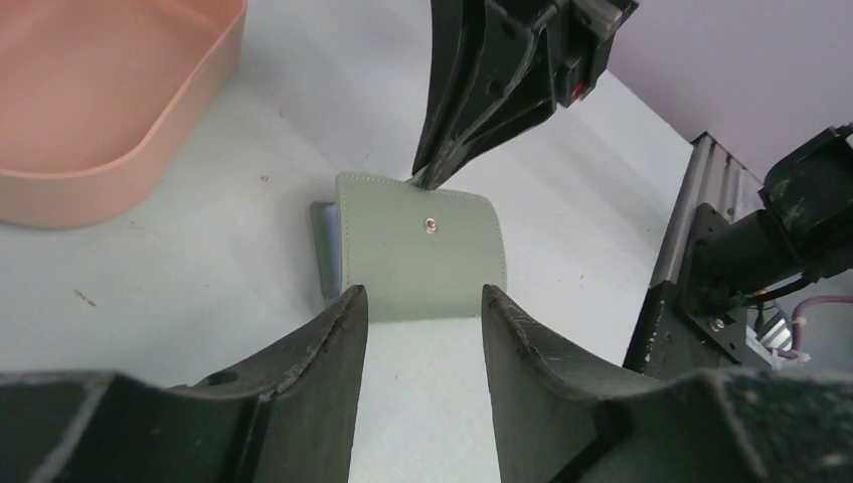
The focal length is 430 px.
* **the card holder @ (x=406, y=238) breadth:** 7.4 cm.
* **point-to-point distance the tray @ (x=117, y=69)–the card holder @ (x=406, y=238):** 18.9 cm.
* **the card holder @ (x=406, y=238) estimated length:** 10.9 cm.
